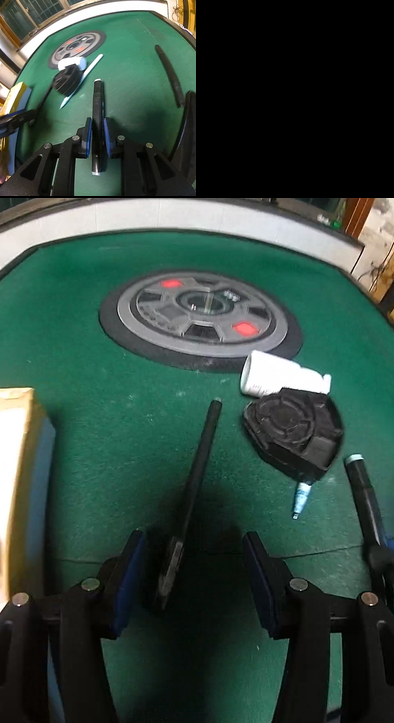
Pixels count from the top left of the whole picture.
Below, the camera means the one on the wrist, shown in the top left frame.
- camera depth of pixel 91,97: 6.2 inches
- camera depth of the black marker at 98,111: 5.1 inches
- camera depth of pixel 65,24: 36.6 inches
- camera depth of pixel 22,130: 7.0 inches
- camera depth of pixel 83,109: 5.9 inches
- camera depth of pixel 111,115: 5.2 inches
